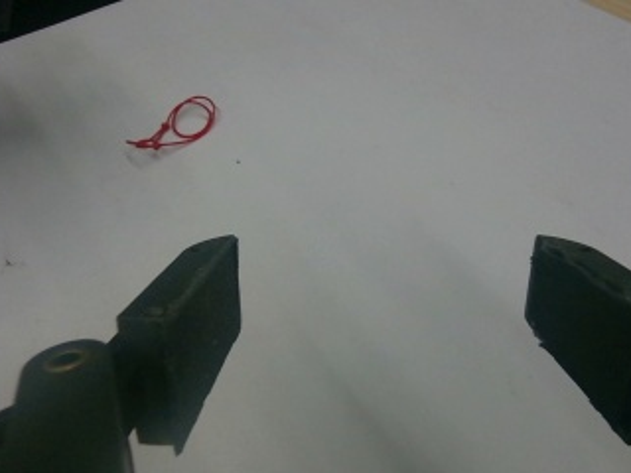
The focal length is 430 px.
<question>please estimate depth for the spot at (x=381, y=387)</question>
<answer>16.6 centimeters</answer>
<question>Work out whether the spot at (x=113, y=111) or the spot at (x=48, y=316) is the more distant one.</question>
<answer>The spot at (x=113, y=111)</answer>
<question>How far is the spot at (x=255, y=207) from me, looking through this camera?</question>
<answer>22.2 centimeters</answer>
